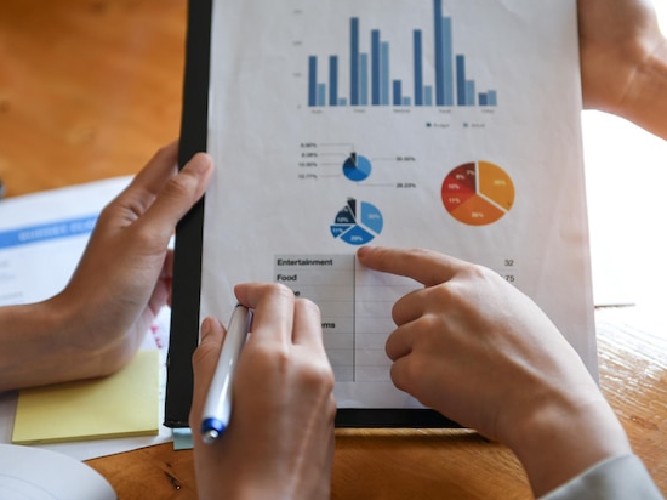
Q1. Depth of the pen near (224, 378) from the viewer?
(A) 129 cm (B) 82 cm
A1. B

